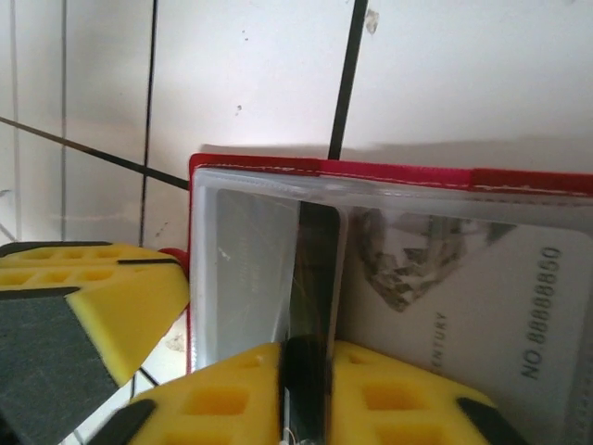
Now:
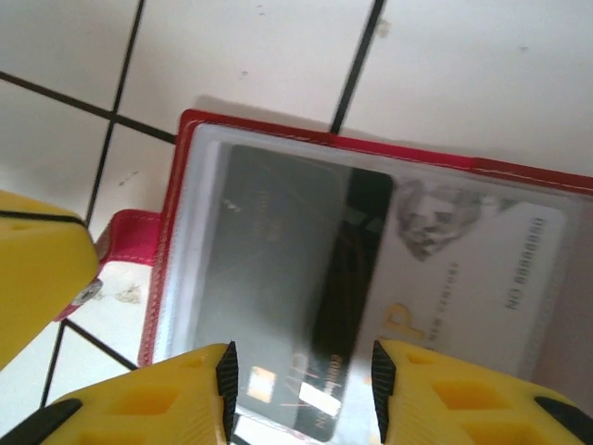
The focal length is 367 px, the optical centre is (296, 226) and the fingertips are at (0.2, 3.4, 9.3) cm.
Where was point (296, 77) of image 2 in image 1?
[288, 100]
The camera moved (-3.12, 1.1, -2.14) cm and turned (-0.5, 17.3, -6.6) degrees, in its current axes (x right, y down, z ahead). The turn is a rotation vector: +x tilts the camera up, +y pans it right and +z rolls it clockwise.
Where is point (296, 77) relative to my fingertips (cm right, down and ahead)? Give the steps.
Match in image 1: (288, 100)
Lens distortion: small
Corrected for the turn = (288, 100) rotated by (0.5, -17.3, 6.6) degrees = (189, 84)
Disparity in x = 189 - 296 = -107 px
Pixels from centre = 189 - 296 = -107 px
Depth = (focal length · move right - pixels from centre · move ahead) / disparity = (367 · (-3.12) - (-107) · (-2.14)) / (-107) = (-1145.04 - 228.98) / (-107) = -1374.02 / (-107) = 12.8 cm
Right of the camera = (x - centre x) · depth / focal length = (296 - 296) · 12.8 / 367 = 0.0 cm
Down from the camera = (y - centre y) · depth / focal length = (77 - 226) · 12.8 / 367 = -5.2 cm
From the fingertips = (right, down, depth) - fingertips = (0.0, -5.2, 12.8) - (0.2, 3.4, 9.3) = (-0.2, -8.6, 3.5) cm
If I closed now, would that point be between the fingertips? no
